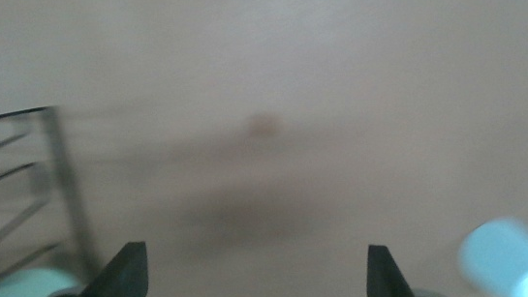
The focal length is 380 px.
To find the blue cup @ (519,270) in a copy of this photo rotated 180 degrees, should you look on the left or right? Left.
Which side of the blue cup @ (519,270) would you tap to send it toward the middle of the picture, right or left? Right.
